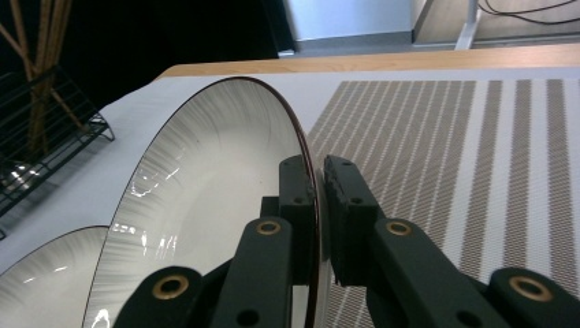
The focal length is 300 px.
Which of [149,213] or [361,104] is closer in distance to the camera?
[149,213]

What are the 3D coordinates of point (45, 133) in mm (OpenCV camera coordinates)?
(-354, -45, 429)

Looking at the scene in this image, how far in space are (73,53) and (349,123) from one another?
1.239m

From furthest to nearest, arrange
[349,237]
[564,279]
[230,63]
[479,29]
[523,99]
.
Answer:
[479,29], [230,63], [523,99], [564,279], [349,237]

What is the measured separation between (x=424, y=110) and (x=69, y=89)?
47.1 centimetres

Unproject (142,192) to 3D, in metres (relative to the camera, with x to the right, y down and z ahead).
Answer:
(-0.096, 0.019, 0.196)

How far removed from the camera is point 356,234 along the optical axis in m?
0.076

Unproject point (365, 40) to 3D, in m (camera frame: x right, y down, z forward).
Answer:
(0.454, -0.726, 1.733)

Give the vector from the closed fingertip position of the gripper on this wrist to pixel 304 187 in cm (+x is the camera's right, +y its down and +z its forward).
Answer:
(-0.4, -0.1, -2.6)

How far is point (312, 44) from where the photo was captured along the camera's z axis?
6.322ft

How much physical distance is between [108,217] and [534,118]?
1.434 ft

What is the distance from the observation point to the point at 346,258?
3.06 inches

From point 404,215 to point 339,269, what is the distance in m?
0.166

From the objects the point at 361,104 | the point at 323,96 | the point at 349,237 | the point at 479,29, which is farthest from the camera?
the point at 479,29

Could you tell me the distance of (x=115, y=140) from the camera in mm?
474

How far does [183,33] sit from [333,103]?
1.332m

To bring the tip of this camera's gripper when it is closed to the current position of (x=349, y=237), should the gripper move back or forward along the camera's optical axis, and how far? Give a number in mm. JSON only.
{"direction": "back", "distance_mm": 36}

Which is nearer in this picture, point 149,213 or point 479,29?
point 149,213

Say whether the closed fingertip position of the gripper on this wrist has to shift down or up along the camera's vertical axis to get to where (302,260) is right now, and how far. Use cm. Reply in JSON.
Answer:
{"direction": "down", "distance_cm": 1.7}

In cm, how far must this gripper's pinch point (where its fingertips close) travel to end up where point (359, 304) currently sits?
12.2

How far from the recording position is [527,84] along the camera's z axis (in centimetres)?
28.2

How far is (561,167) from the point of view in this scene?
215 millimetres

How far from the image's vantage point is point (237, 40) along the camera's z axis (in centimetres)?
152.8

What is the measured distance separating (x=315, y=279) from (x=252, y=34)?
1559 mm

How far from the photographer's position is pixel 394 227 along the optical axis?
0.239ft

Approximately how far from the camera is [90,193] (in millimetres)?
385
